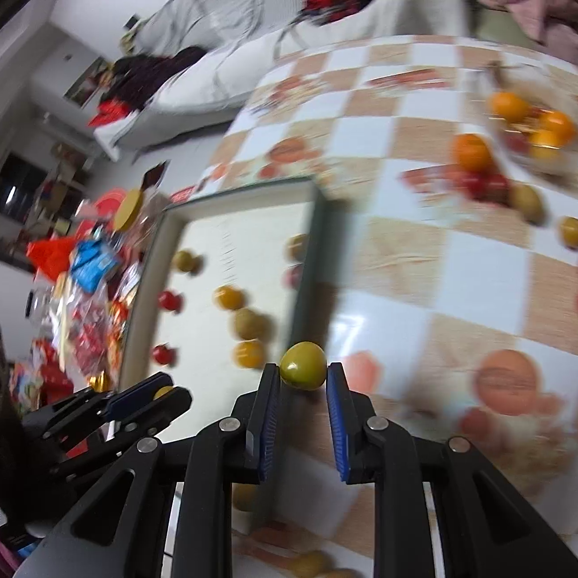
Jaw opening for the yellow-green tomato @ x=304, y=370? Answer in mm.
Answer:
21 millimeters
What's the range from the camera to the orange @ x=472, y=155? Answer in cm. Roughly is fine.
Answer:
15 centimeters
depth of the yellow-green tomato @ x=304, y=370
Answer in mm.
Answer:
116 millimeters
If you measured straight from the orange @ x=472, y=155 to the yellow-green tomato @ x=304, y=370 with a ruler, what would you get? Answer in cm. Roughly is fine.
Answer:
19 centimeters
